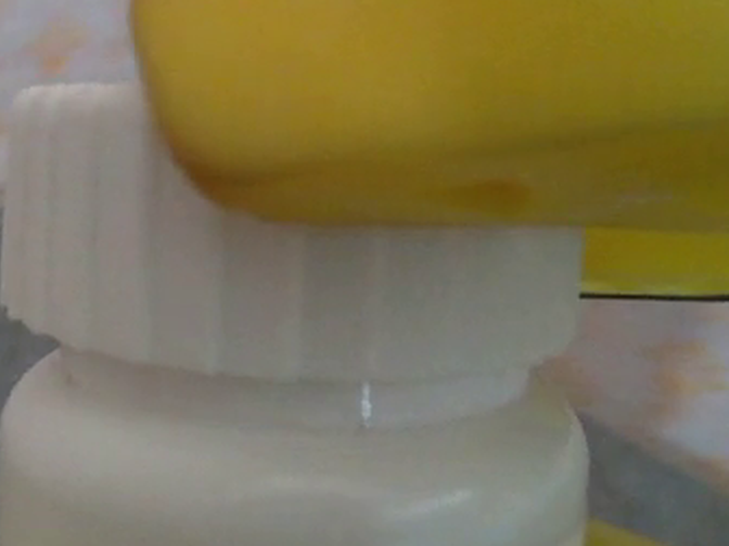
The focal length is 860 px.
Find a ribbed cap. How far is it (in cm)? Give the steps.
Location: (126, 267)
Opposite edges: (6, 206), (577, 285)
Size in pixels = sqrt((577 - 6)**2 + (285 - 206)**2) = 576 px
Real size ~ 4.0 cm
Distance = focal length * real size / size in pixels = 860 * 4.0 / 576 = 6.0 cm
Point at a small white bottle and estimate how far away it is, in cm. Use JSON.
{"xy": [296, 473], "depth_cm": 5.2}
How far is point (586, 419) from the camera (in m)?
0.60
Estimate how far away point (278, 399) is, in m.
0.05
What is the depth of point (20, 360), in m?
0.48
